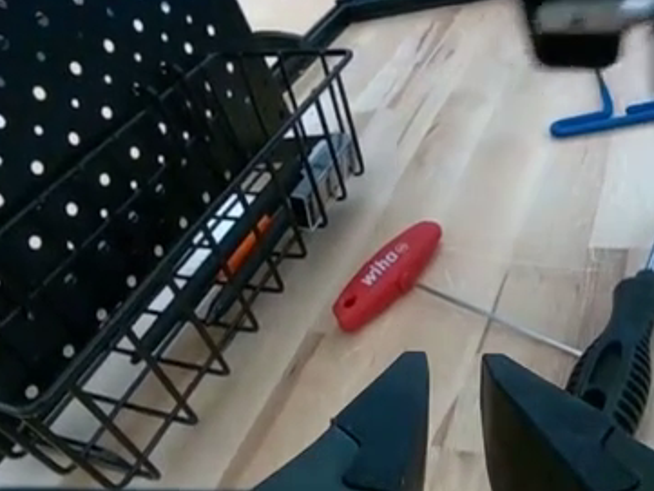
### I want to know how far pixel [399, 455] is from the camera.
approx. 2.6 inches

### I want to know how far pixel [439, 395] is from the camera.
approx. 9.6 inches

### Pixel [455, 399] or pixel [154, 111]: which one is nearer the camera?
pixel [455, 399]

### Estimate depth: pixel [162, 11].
approx. 14.4 inches

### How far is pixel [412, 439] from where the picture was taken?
approx. 2.7 inches

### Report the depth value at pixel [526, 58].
approx. 18.1 inches

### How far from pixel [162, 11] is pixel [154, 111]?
approx. 2.3 inches

